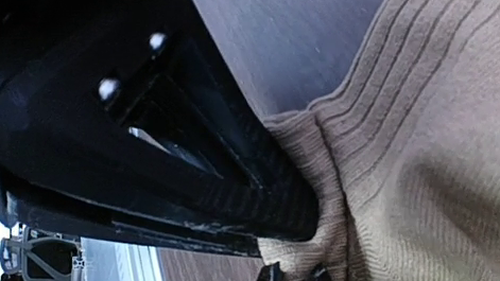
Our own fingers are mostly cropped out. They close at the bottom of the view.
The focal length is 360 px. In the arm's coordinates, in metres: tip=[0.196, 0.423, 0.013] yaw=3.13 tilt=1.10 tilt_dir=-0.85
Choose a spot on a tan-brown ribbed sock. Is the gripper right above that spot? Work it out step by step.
Tan-brown ribbed sock: pixel (473, 117)
Where the gripper would land: (313, 277)
Gap right in the image: about 0.052 m
Gap up in the image: about 0.038 m
Image right, in the arm's axes = (cos(yaw), sin(yaw)) = (cos(3.13), sin(3.13)) = (-1.000, 0.012)
Image up, in the arm's axes = (-sin(yaw), cos(yaw)) = (-0.012, -1.000)
Move = gap right * image right + gap up * image up = 0.052 * (-1.000, 0.012) + 0.038 * (-0.012, -1.000) = (-0.052, -0.037) m
Target = tip + move = (0.196, 0.423) + (-0.052, -0.037) = (0.144, 0.386) m
Length of the move = sqrt((-0.052)^2 + (-0.037)^2) = 0.064 m
Lined up (within 0.02 m)? 0.064 >= 0.02, so no
